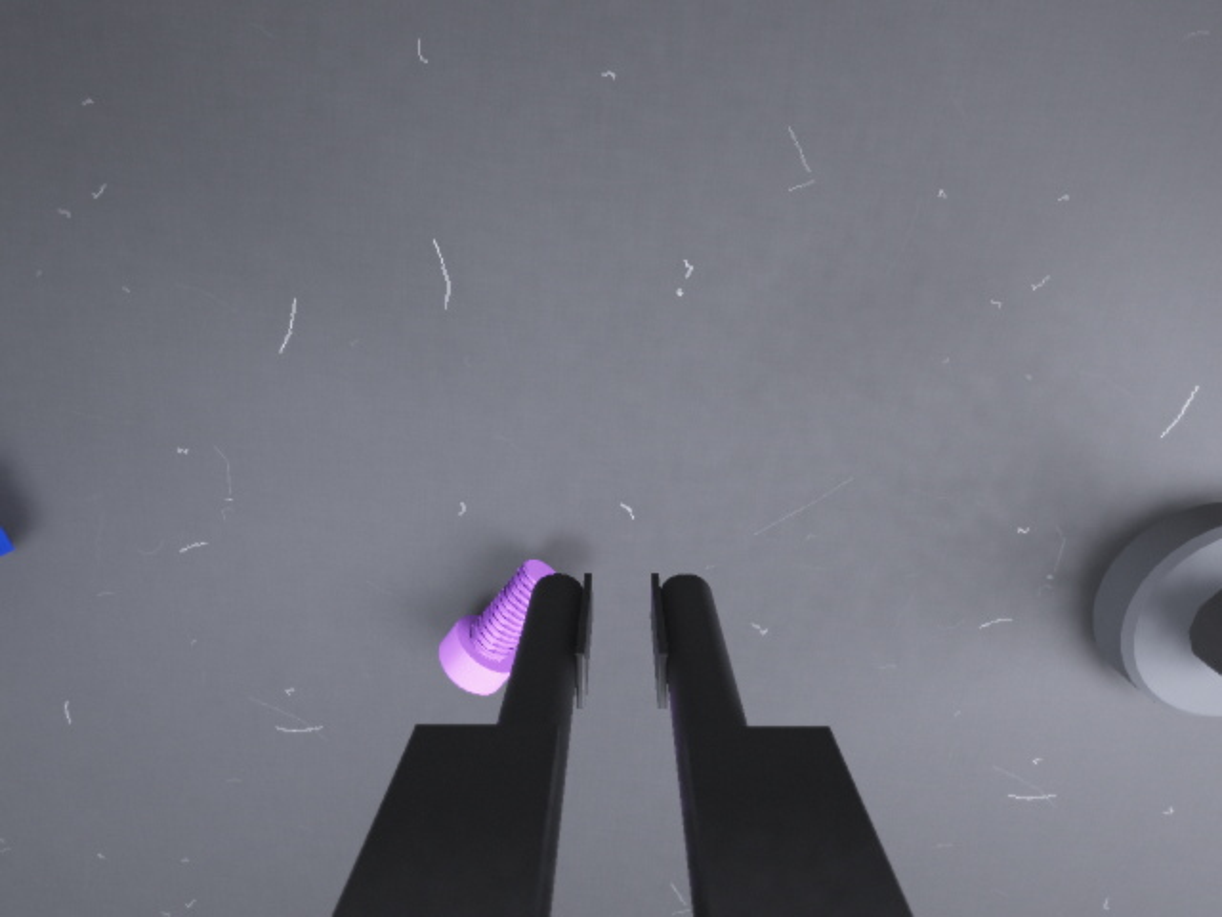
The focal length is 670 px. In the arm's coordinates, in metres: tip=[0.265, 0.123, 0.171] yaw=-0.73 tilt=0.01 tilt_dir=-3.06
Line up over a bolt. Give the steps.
Bolt: at (491, 635)
Going straight down, the gripper lands at: (623, 465)
Gap right in the image ≈ -0.053 m
Gap up in the image ≈ -0.064 m
Image right, in the arm's axes = (cos(yaw), sin(yaw)) = (cos(-0.73), sin(-0.73)) = (0.745, -0.667)
Image up, in the arm's axes = (-sin(yaw), cos(yaw)) = (0.667, 0.745)
Move = gap right × image right + gap up × image up = -0.053 × (0.745, -0.667) + (-0.064) × (0.667, 0.745) = (-0.082, -0.012) m
New position = tip + move = (0.265, 0.123) + (-0.082, -0.012) = (0.183, 0.111) m
Distance to move = √((-0.082)² + (-0.012)²) = 0.083 m
Lined up already (within 0.02 m)? 0.083 ≥ 0.02, so no
